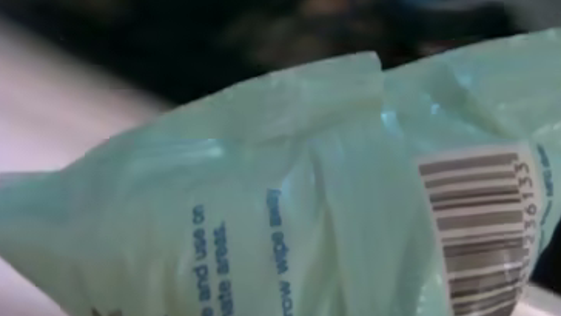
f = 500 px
Quick one: depth of the spot at (247,36)? Tell me briefly.
Answer: I'd estimate 16.7 inches.
Has the spot at (45,107) got more than 7 inches of space between it and the camera? Yes or no?
Answer: Yes.
Looking at this photo, what's the depth of the spot at (148,40)? Tell me briefly.
Answer: 16.6 inches or so.
Tell me how far it is between the spot at (130,85) and the spot at (247,36). Tell me briefly.
Answer: The distance is about 4.2 inches.
Quick one: depth of the spot at (366,16)? Tell me briefly.
Answer: About 16.5 inches.
